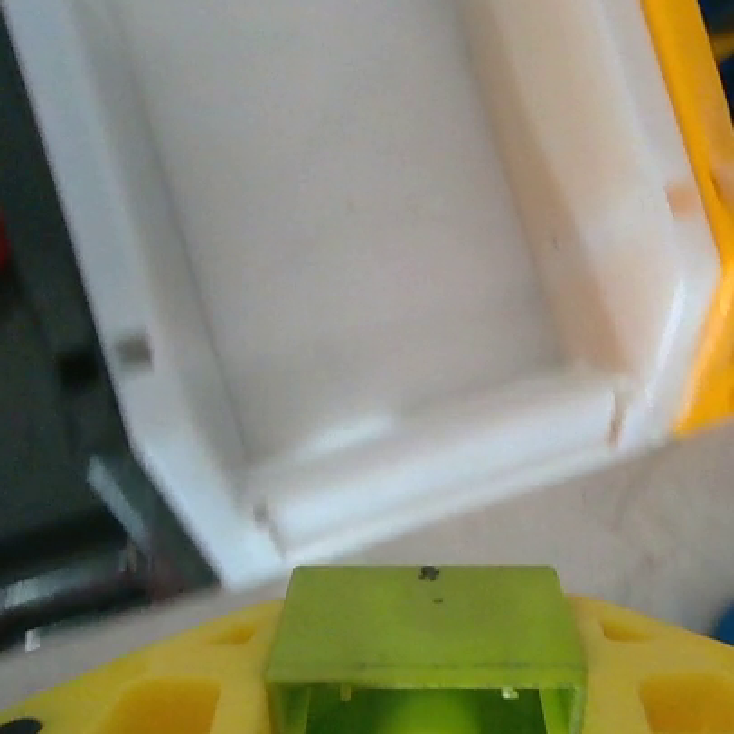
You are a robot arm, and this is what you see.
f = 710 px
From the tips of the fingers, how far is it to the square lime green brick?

Roughly 2.6 centimeters

